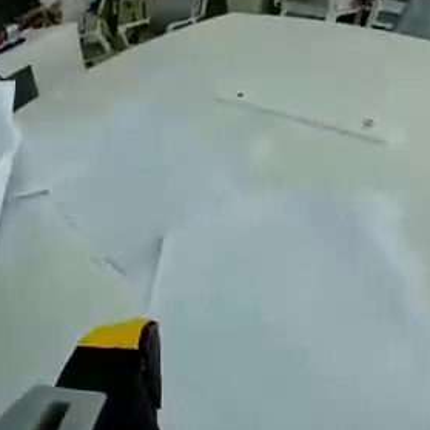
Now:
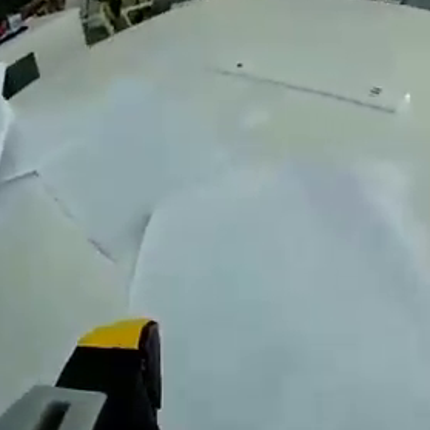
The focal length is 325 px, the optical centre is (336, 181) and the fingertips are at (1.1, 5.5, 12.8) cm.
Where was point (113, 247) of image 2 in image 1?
[127, 265]
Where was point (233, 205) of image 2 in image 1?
[238, 232]
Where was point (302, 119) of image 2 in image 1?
[300, 150]
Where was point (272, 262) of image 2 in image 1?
[274, 285]
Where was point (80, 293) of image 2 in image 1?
[96, 310]
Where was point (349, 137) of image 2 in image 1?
[344, 168]
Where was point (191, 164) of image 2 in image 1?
[197, 191]
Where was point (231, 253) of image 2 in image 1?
[238, 277]
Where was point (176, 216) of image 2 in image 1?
[183, 241]
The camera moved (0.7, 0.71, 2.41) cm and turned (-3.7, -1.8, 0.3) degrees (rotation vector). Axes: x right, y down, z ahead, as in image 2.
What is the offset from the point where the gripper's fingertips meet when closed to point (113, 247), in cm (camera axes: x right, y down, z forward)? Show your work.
Match in image 1: (127, 265)
Lens distortion: too large to triangulate
Estimated depth: about 20.1 cm
Right of the camera: about -17.0 cm
Down from the camera: about 5.0 cm
Offset = (right, down, depth) - fingertips = (-17.0, 5.0, 20.1) - (1.1, 5.5, 12.8) = (-18.1, -0.5, 7.3) cm
Between the fingers? no
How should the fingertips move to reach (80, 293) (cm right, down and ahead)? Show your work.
Match in image 1: (96, 310)
Lens distortion: too large to triangulate
Estimated depth: about 16.9 cm
Right of the camera: about -18.4 cm
Down from the camera: about 8.1 cm
Offset = (right, down, depth) - fingertips = (-18.4, 8.1, 16.9) - (1.1, 5.5, 12.8) = (-19.5, 2.6, 4.1) cm
Between the fingers? no
